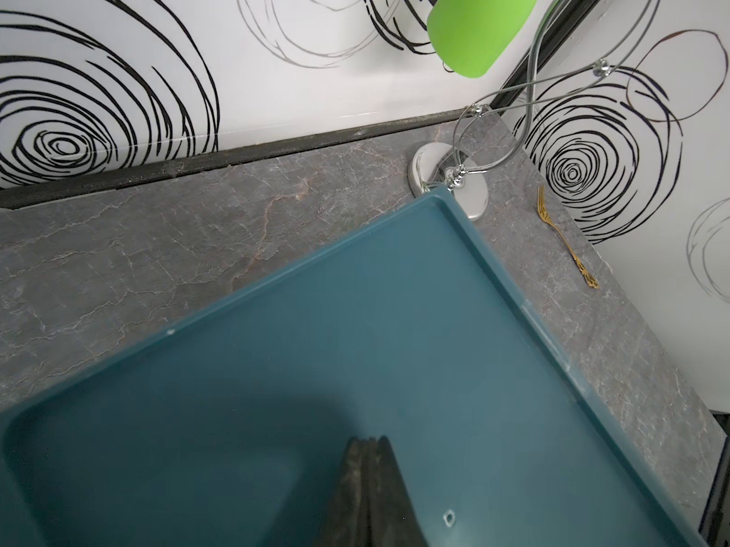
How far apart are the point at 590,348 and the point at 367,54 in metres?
0.535

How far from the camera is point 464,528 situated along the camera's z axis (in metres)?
0.102

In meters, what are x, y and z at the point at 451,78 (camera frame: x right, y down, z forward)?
(0.156, -0.325, 0.548)

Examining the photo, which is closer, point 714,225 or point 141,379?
point 141,379

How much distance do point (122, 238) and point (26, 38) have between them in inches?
5.95

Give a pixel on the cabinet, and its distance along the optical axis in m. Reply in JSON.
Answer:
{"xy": [357, 308], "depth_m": 0.118}

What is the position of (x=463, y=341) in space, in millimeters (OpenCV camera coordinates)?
(42, 27, 128)

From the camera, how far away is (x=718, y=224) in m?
0.503

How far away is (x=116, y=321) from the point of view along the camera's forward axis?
10.74 inches

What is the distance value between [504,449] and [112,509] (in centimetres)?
12.7

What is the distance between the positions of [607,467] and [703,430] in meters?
0.637

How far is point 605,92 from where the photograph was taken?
0.565 metres

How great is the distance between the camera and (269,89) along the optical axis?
14.80 inches

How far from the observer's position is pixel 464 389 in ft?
0.395

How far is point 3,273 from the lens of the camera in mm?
257

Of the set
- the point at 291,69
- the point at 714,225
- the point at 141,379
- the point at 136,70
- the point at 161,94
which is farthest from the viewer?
the point at 714,225

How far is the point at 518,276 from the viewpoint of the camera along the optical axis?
0.490 meters

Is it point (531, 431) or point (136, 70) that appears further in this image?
point (136, 70)
